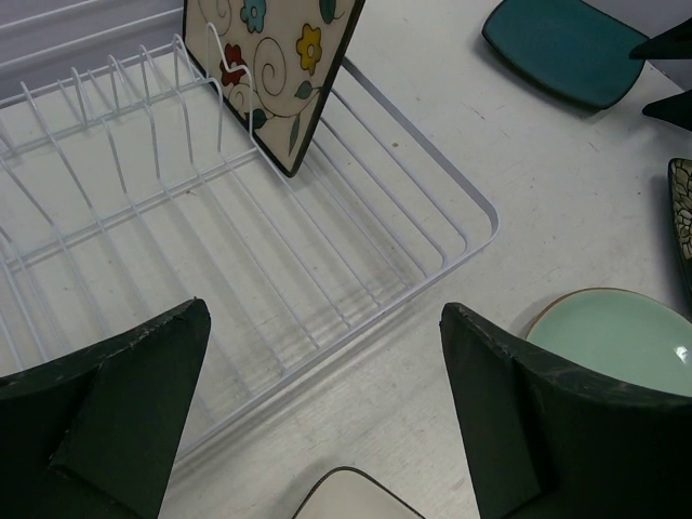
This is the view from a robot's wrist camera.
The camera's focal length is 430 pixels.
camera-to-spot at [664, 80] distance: 53.4 cm
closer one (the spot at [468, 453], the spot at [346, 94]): The spot at [468, 453]
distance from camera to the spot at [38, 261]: 33.5 cm
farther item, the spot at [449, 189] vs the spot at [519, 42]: The spot at [519, 42]
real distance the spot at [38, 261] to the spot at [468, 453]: 35.5 cm
